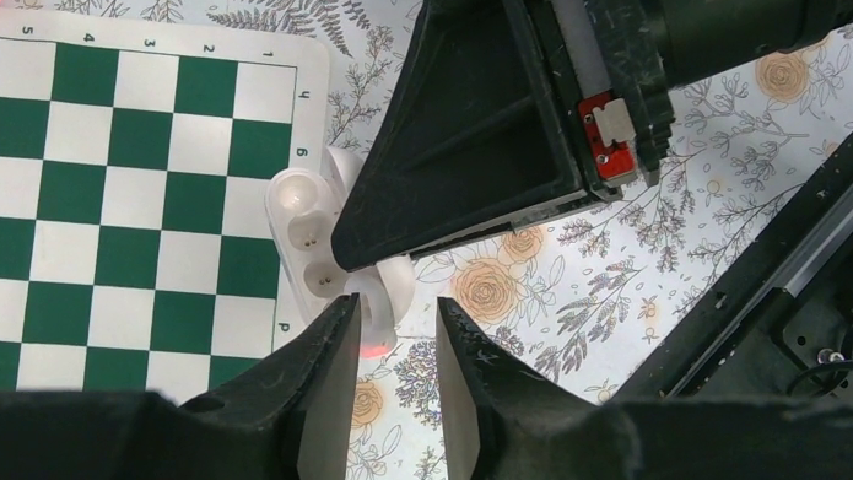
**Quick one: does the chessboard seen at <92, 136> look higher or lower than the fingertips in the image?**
Higher

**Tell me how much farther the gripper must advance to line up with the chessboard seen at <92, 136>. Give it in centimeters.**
17.6 cm

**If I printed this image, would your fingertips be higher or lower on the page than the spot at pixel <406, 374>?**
Higher

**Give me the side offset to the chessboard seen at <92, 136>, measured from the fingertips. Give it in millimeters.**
Left by 191 mm

